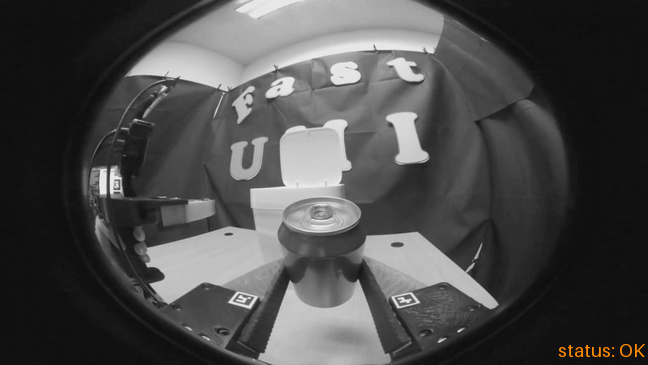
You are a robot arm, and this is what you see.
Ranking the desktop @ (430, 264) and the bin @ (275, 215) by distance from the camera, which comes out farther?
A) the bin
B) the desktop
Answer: B)
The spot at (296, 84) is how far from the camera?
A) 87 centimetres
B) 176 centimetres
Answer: A)
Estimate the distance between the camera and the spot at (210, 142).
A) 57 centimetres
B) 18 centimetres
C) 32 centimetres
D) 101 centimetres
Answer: D)
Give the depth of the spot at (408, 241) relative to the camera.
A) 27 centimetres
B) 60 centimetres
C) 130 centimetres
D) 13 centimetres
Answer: B)
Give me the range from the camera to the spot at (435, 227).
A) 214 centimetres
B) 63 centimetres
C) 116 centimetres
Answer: B)
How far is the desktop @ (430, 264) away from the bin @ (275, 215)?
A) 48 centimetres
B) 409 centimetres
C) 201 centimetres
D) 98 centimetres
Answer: A)
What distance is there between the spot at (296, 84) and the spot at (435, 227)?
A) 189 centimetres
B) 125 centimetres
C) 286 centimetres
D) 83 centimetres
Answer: B)
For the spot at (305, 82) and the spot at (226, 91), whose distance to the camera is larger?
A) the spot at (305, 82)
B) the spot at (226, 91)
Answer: B)
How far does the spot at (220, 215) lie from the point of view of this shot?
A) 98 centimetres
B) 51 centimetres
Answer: A)
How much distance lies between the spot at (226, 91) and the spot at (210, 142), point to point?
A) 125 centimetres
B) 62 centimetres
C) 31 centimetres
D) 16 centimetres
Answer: B)
